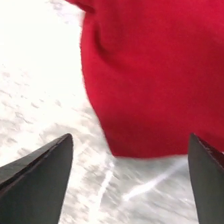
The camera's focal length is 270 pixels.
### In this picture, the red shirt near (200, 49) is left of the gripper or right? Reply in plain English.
Aligning the TCP with the red shirt near (200, 49) requires a shift to the right.

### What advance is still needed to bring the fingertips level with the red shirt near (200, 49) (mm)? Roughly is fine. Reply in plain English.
Counting only the direction the gripper points, the red shirt near (200, 49) is ahead of the jaw tips by 42 mm.

